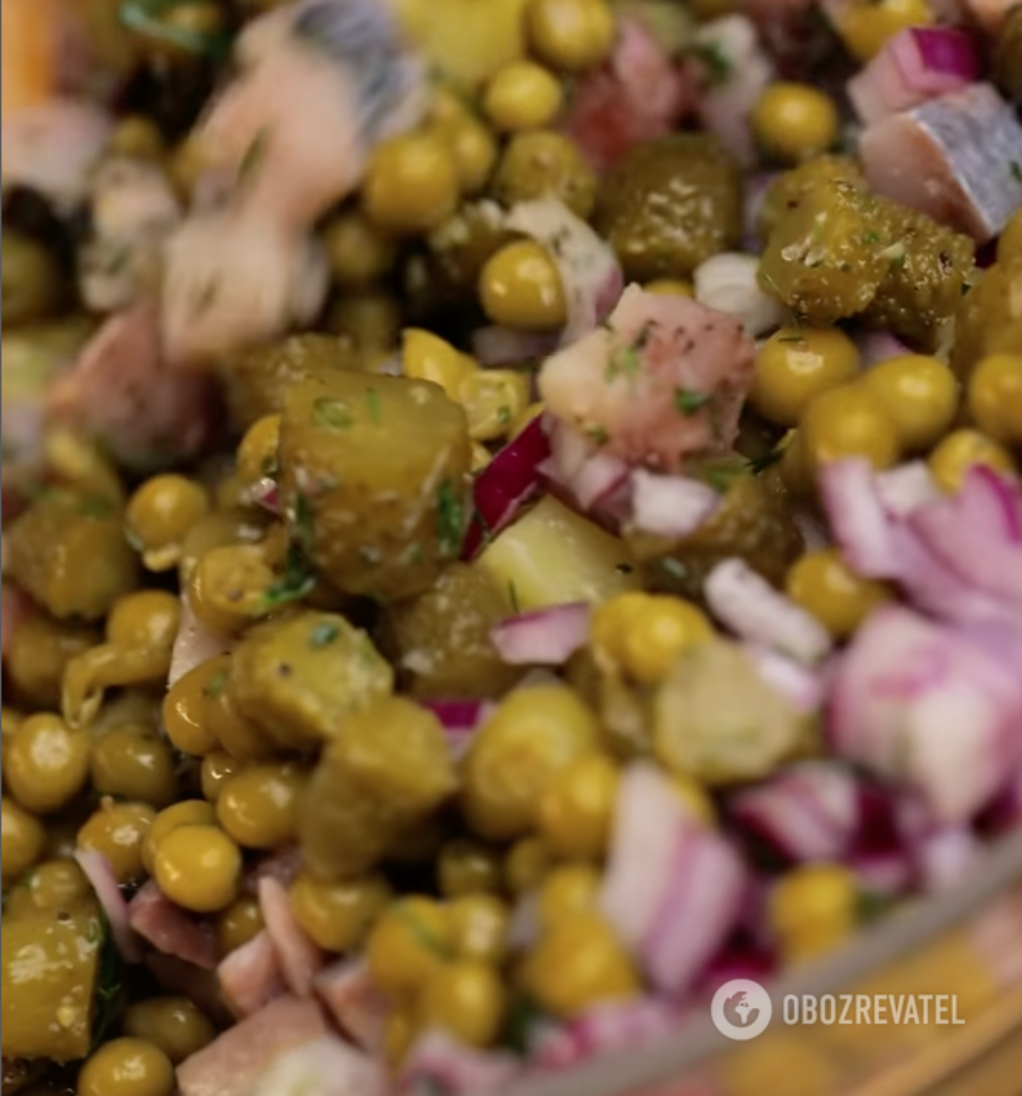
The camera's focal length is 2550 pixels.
1. how far away is the green herb fleck located at [105, 981] from the herring piece located at [237, 284]
Round it.
Approximately 7 cm
2. how far away is the red onion piece located at [670, 882] from the pickle chunk located at [374, 481]
Round it.
Approximately 6 cm
3. What's the real length of the red onion piece located at [670, 882], longest dimension? Round it.
Approximately 2 cm
4. Grasp planning: width of the pickle chunk located at [374, 481]? Round it.
Approximately 2 cm
5. I'd like to know the width of the red onion piece located at [670, 882]. Round it.
Approximately 1 cm
